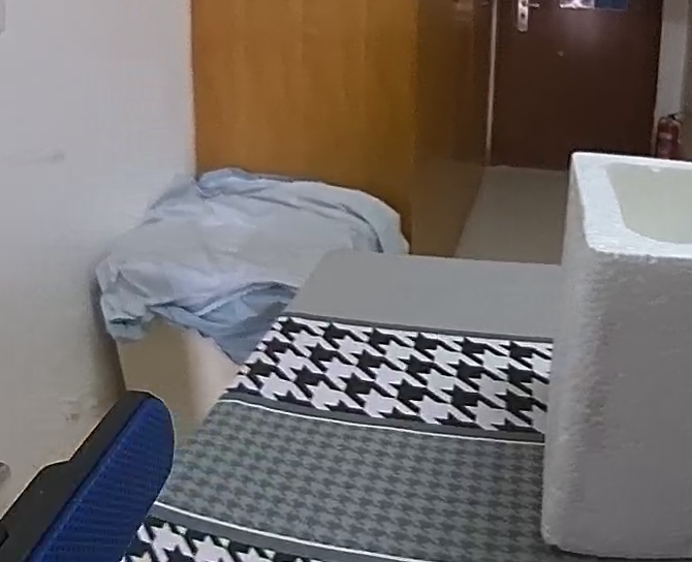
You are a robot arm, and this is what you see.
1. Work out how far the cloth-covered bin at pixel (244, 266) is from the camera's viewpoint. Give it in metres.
1.231 m.
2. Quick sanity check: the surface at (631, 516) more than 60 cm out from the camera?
No.
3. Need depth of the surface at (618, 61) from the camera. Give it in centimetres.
344.3 cm.
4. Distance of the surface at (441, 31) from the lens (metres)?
1.709 m.
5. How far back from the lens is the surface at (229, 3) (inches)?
57.4 in.
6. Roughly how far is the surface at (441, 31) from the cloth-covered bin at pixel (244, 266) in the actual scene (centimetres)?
95.5 cm.
